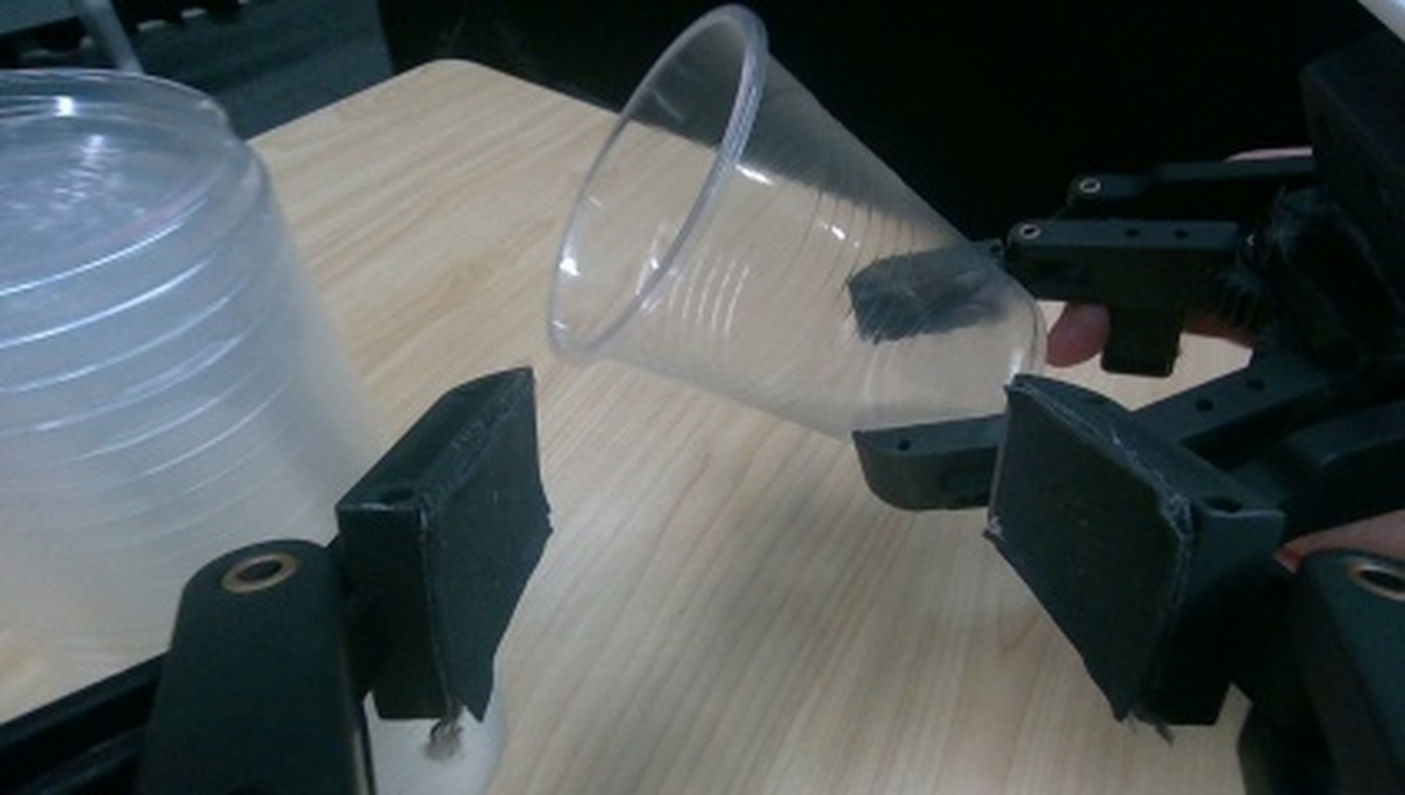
(1) How broad is the cup?
Solution: 2 inches.
(2) Please estimate the real-world length of the cup, taking its longest visible dimension.
Solution: 3 inches.
